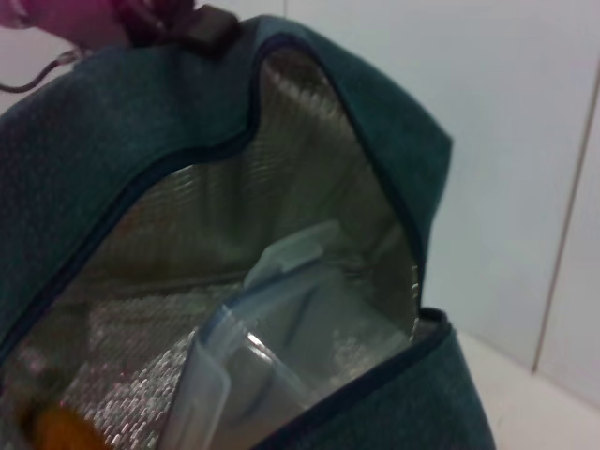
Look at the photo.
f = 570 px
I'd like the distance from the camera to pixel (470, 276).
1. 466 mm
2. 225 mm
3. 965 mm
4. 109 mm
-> 1.
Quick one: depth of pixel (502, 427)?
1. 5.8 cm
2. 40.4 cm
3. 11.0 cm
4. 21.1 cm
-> 2.
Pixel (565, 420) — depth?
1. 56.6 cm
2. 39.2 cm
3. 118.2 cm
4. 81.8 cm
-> 2.
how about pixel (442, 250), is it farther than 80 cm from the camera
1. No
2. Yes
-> 1.
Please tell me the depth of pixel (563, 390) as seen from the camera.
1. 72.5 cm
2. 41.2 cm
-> 2.
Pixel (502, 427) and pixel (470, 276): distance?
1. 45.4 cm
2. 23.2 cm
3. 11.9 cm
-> 3.
